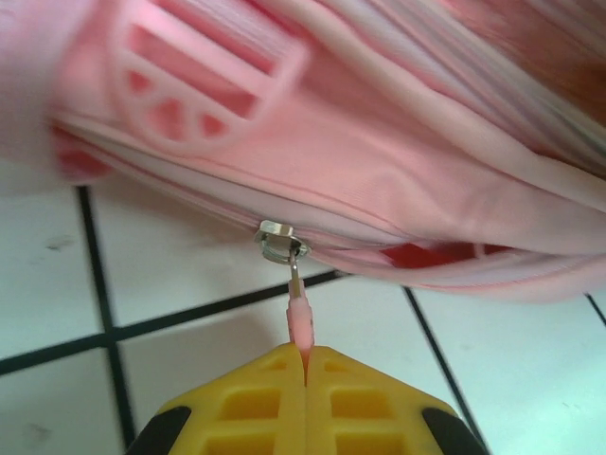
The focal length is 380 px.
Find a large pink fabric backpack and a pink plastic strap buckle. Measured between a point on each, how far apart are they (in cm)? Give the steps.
Large pink fabric backpack: at (415, 142), depth ≈ 7.9 cm
Pink plastic strap buckle: at (203, 68), depth ≈ 6.4 cm
Gap across the image ≈ 4.2 cm
Depth gap = 7.9 - 6.4 = 1.5 cm
Straight-line distance = √(gap across the image² + depth gap²) = √(4.2² + 1.5²) = 4.5 cm
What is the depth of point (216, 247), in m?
0.121
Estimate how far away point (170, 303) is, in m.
0.108
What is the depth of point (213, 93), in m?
0.066
